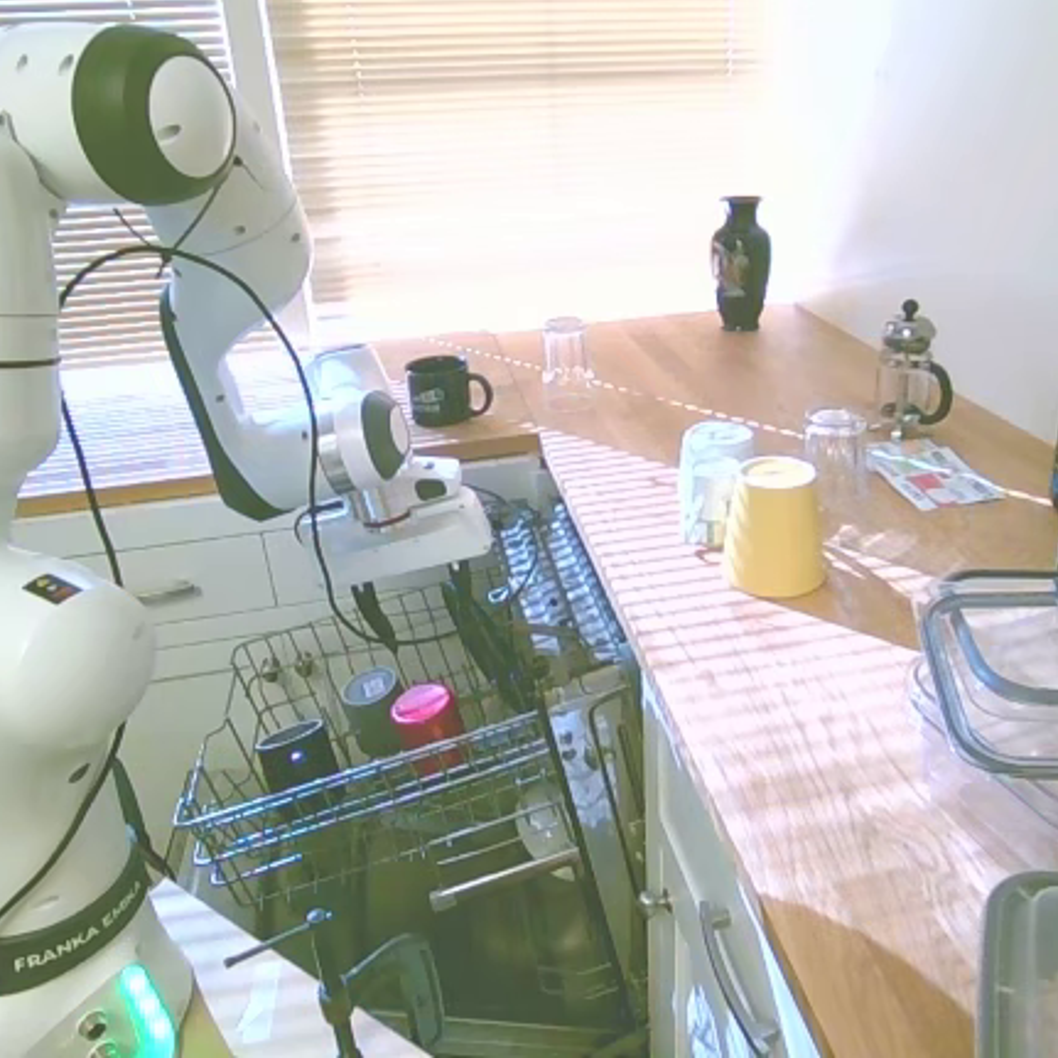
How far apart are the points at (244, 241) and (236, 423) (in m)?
0.209
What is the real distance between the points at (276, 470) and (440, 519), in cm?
20.7
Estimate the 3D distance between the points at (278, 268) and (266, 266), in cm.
1.0
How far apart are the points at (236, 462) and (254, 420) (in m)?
0.047
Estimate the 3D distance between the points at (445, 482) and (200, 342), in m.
0.307
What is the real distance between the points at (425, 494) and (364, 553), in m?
0.105
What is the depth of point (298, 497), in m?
0.903
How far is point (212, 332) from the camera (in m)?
0.767
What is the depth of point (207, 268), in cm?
71.5
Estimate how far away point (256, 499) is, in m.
0.896
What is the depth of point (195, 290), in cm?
73.6
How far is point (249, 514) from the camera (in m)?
0.907
